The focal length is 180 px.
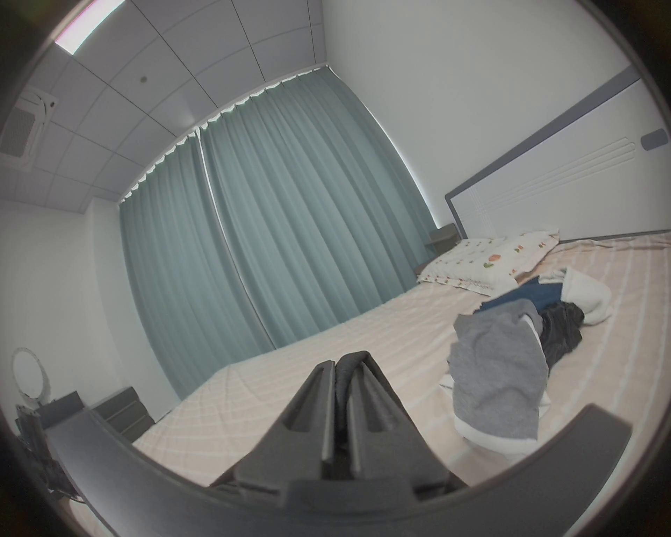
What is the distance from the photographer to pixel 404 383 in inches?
14.82

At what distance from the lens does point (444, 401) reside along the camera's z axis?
0.268 m

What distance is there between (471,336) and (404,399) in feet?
0.650

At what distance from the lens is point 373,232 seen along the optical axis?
4.730 feet

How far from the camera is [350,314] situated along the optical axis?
145.3 cm

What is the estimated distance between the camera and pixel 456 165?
0.867m

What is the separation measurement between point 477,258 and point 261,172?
1.717 m

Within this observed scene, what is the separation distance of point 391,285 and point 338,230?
0.619m

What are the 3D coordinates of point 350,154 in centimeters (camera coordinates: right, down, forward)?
(14.1, -101.4, 143.8)

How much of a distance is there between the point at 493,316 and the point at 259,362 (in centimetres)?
116.5

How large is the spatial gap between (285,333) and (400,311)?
103.6 cm

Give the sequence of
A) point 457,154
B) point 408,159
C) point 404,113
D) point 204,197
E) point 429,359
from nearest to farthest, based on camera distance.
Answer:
point 429,359
point 457,154
point 404,113
point 408,159
point 204,197

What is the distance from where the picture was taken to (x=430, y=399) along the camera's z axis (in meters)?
0.291

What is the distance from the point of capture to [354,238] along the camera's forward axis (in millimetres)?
1445

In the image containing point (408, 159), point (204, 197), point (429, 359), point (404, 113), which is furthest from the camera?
point (204, 197)

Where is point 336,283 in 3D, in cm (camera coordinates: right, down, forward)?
(1.5, 11.8, 145.1)

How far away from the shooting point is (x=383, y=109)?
47.05 inches

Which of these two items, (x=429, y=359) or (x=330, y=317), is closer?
(x=429, y=359)

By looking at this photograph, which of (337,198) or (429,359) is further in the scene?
(337,198)

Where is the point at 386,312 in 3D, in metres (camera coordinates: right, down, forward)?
(0.280, 0.230, 0.937)

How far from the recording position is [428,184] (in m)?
1.248

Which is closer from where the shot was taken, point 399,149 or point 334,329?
point 334,329

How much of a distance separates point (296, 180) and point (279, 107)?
948 millimetres
